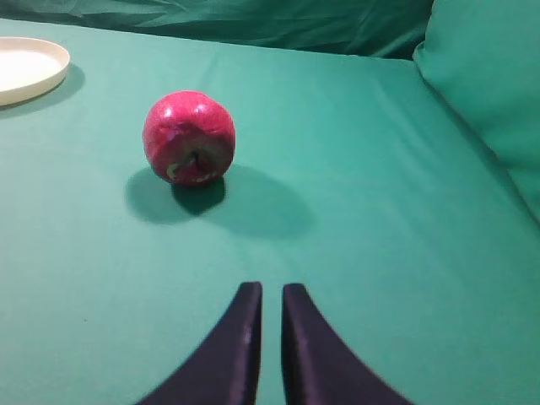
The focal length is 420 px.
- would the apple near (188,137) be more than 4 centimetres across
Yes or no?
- yes
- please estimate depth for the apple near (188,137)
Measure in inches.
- 12.8 inches
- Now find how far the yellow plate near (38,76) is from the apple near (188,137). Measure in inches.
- 12.1 inches
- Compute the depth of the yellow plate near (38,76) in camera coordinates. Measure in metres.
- 0.514 metres
